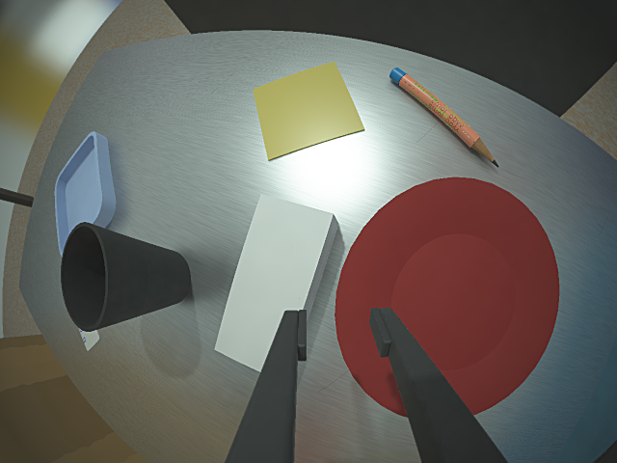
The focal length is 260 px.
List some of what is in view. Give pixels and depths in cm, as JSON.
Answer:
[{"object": "tray", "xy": [84, 188], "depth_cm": 29.6}, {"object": "cup", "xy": [127, 275], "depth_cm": 14.7}, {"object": "tile", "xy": [306, 110], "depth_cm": 23.1}, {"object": "marker", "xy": [442, 112], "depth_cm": 19.4}, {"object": "plate", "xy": [451, 289], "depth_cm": 18.2}, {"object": "block", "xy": [274, 276], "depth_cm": 17.7}]

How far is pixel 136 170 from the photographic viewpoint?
0.273 metres

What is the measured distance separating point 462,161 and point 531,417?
0.268m

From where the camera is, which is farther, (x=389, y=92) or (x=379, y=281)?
(x=389, y=92)

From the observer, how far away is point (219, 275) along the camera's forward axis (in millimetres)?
228

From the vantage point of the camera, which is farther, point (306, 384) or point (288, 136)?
point (288, 136)

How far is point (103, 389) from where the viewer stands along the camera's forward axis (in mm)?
248

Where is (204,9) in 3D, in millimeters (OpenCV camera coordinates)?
(-278, -596, 481)

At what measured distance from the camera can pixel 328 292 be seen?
0.207 meters

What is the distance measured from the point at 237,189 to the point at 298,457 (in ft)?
0.888

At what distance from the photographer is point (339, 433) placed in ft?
0.609

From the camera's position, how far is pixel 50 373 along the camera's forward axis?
0.347m

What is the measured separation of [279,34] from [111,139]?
11.21 inches

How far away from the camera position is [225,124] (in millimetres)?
251

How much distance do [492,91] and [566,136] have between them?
104mm

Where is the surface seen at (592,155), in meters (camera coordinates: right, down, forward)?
(0.324, -0.086, 0.161)

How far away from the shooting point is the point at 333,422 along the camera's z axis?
189mm

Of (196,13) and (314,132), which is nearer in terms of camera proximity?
(314,132)
